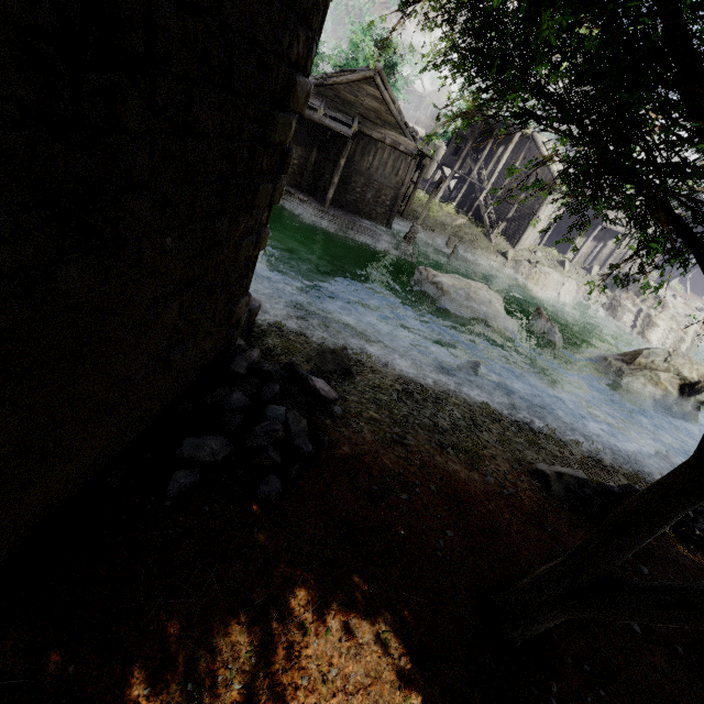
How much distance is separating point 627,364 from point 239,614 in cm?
2259

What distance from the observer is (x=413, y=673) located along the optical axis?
3.99 m

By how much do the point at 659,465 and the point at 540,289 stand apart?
2119cm

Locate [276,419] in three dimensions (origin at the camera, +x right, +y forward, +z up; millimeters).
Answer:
(-1278, 5969, -1147)

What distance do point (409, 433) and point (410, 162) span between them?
23362 mm

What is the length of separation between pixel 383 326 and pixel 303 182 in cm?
1588

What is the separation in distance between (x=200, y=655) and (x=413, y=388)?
823 cm

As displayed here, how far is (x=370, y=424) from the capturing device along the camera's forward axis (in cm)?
791

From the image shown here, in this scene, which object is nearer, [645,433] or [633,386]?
[645,433]

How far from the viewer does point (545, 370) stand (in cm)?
1927

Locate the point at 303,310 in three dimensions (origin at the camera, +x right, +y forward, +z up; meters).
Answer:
(-1.90, 13.64, 1.60)

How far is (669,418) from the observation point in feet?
66.0

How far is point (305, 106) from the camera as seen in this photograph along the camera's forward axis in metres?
4.84

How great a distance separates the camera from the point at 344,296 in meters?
17.1

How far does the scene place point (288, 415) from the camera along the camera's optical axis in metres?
6.13

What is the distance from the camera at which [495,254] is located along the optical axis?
33375mm

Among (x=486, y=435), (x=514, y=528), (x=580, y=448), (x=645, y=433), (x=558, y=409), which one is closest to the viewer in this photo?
(x=514, y=528)

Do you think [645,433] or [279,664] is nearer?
[279,664]

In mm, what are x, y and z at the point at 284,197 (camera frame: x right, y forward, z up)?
(-4847, 25219, 11073)

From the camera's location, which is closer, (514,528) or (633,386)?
(514,528)

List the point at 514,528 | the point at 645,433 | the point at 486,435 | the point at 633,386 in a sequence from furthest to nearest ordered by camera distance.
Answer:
the point at 633,386, the point at 645,433, the point at 486,435, the point at 514,528

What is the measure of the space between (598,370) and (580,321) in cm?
1112

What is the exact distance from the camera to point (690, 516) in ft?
27.7
